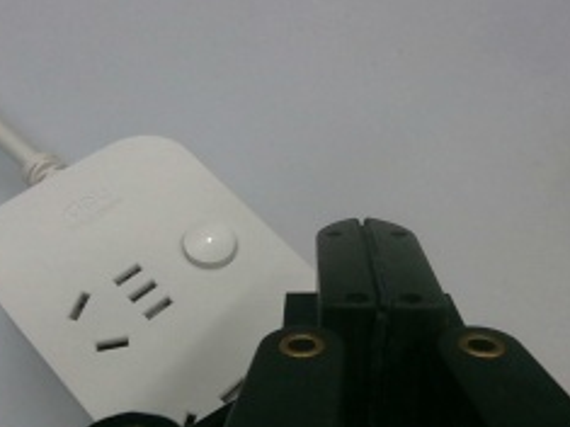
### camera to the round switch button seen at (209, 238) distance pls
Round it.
15 cm

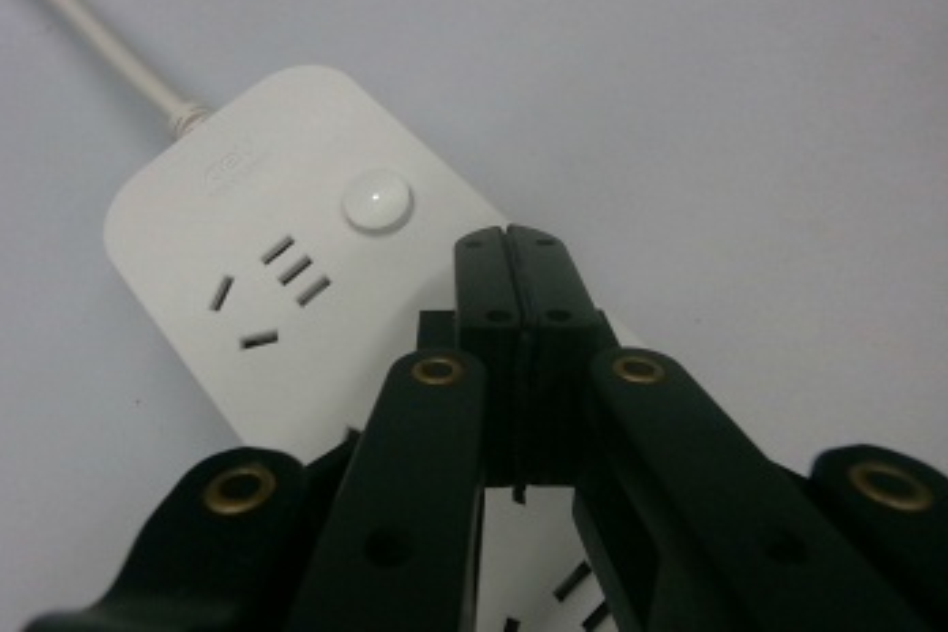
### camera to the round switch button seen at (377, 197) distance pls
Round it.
12 cm

